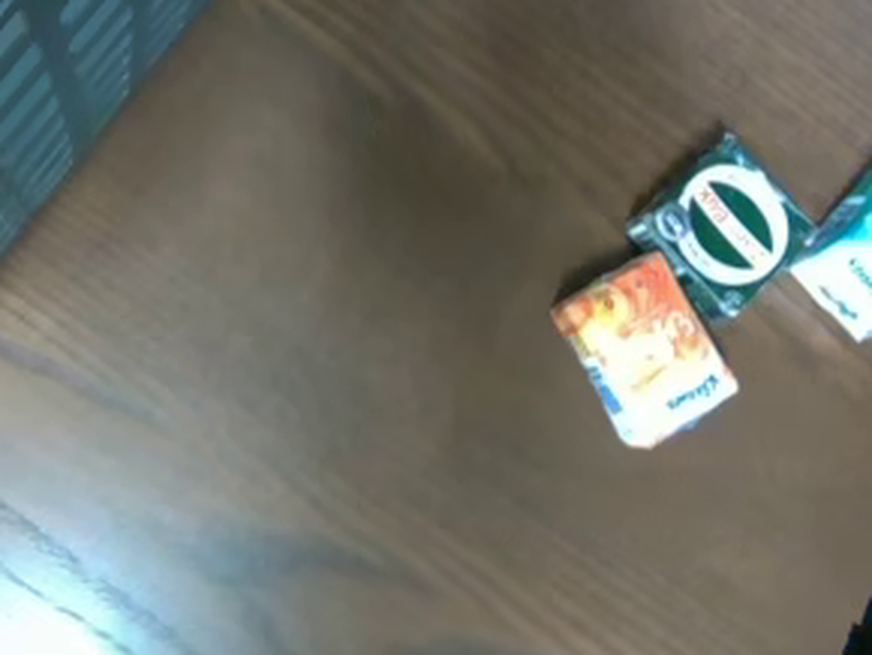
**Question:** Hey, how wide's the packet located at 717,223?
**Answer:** About 6.2 cm.

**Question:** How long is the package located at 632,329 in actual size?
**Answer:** Looks like 7.6 cm.

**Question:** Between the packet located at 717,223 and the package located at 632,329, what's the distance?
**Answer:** It comes to 6.9 cm.

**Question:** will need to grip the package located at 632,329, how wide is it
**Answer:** I'd put it at 5.3 cm.

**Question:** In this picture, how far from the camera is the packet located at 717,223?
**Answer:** About 44.9 cm from the camera.

